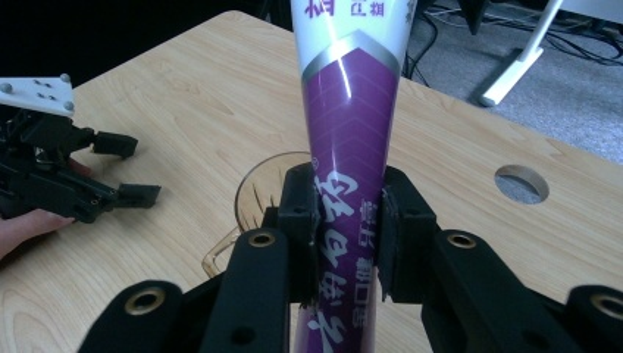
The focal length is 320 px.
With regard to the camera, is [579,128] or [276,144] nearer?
[276,144]

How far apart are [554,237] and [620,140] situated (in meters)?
1.229

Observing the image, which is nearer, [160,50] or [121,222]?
[121,222]

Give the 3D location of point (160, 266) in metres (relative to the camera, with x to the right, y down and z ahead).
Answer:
(-0.135, 0.082, 0.286)

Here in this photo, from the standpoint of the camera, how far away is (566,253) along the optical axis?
0.899ft

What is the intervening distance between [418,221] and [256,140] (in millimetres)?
323

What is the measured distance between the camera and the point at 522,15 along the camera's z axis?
1.644 m

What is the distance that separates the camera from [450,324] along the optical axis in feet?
0.223

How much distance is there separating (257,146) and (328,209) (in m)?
0.299

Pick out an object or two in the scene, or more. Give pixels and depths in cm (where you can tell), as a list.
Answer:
- cup [259, 194]: 23.8 cm
- tube [346, 147]

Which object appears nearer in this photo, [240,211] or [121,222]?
[240,211]

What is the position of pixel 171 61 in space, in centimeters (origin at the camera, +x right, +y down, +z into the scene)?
(-22.0, -18.1, 49.9)

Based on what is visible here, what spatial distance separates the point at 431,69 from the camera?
1439 millimetres

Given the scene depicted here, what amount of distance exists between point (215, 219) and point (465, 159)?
0.270 metres

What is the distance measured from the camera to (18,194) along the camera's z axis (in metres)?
0.251

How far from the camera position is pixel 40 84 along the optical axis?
255 millimetres

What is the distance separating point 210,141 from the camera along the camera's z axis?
383 mm

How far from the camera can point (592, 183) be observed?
31.8 centimetres
